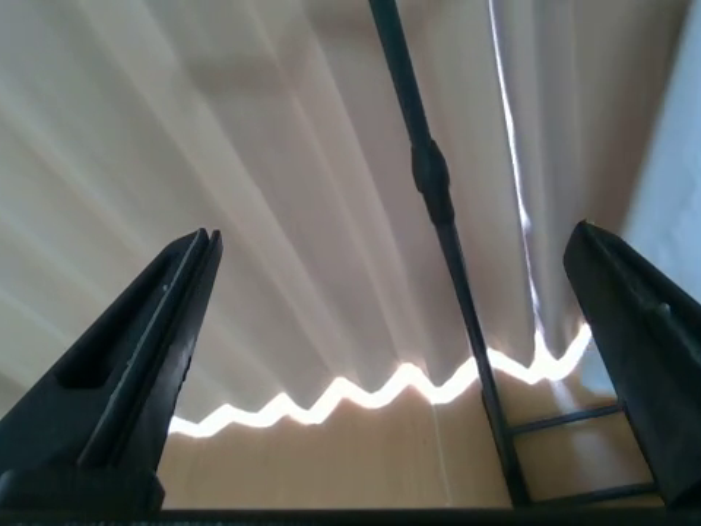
Looking at this photo, what's the depth of the point at (542, 65)?
1. 0.64 metres 2. 1.37 metres
1.
Would the point at (250, 443) be more than 0.7 metres from the camera in this shot?
1. Yes 2. No
1.
Estimate the distance between the camera and the point at (497, 155).
1. 0.47 metres 2. 0.74 metres
2.
What distance is there between the point at (542, 65) and the point at (506, 181)?
1. 0.46 metres 2. 0.19 metres 3. 0.30 metres
2.
distance from camera to the point at (140, 212)?
1. 1.73 metres 2. 0.80 metres
2.
Would the point at (319, 120) be farther from the viewpoint than the point at (684, 238)?
1. No 2. Yes
2.
does the point at (506, 181) exceed 0.4 metres in distance from the camera
1. Yes 2. No
1.
Kindly provide the distance between the point at (319, 120) and the point at (684, 238).
1. 0.51 metres 2. 0.34 metres 3. 0.78 metres
1.
